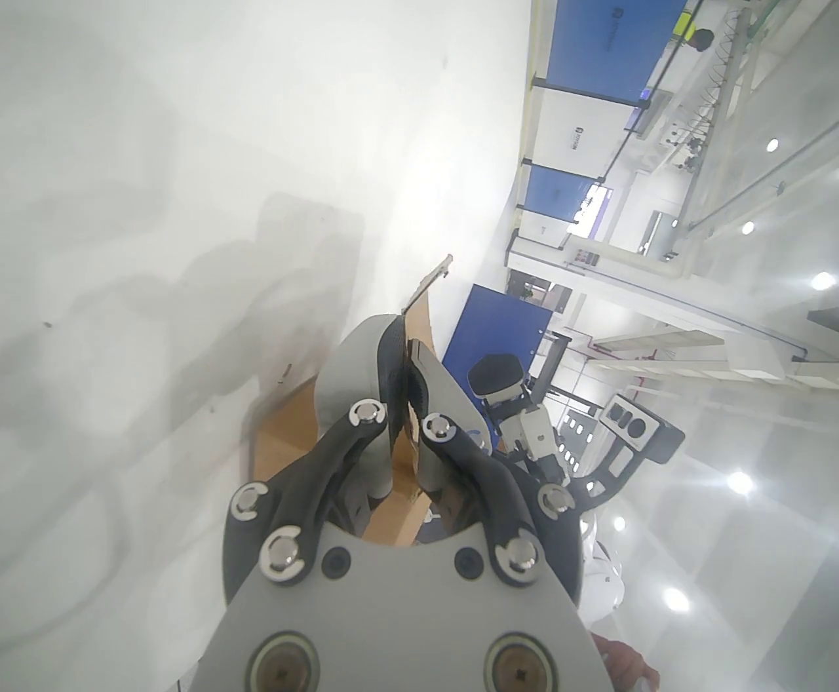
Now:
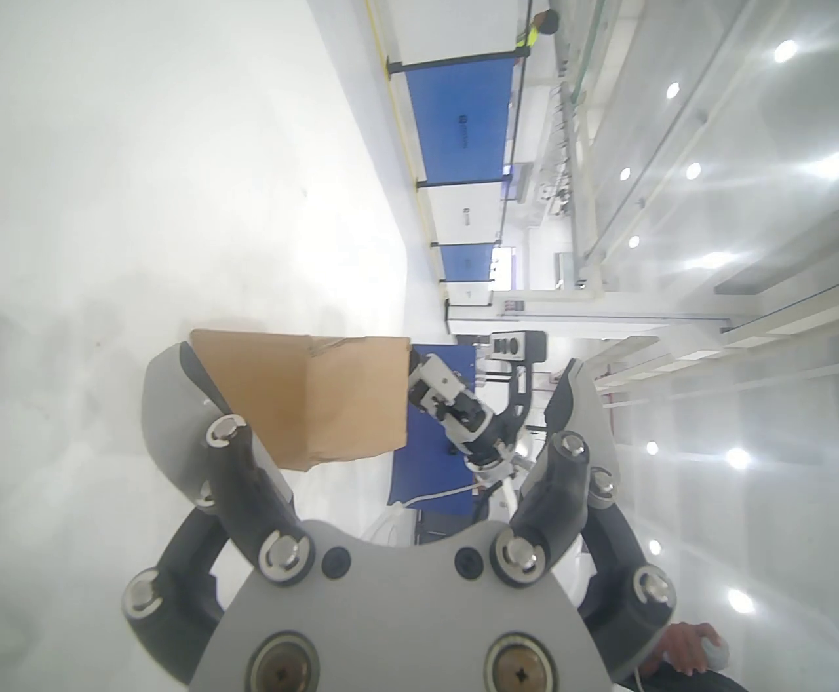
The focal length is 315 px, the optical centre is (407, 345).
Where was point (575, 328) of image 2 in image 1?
[640, 302]
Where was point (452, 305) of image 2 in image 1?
[520, 237]
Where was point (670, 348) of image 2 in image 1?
[730, 356]
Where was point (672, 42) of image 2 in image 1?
out of view
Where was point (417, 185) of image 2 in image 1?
[533, 81]
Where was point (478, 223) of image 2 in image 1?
[587, 149]
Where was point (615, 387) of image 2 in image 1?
[652, 373]
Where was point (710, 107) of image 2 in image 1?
out of view
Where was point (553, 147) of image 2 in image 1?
[706, 83]
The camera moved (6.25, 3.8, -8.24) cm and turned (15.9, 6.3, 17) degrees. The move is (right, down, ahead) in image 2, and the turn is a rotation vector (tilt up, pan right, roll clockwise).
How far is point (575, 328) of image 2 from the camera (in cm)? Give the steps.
Same point in image 1: (640, 302)
Lens distortion: small
Corrected for the turn = (640, 302) rotated by (-15.9, -6.3, -17) degrees = (578, 333)
Disparity in y = 333 - 328 = 5 px, too small to triangulate
Depth ≈ 553.5 cm
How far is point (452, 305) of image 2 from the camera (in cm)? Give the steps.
Same point in image 1: (520, 237)
Lens distortion: small
Corrected for the turn = (520, 237) rotated by (-15.9, -6.3, -17) degrees = (456, 308)
Disparity in x = 456 - 452 = 4 px, too small to triangulate
Depth ≈ 667.0 cm
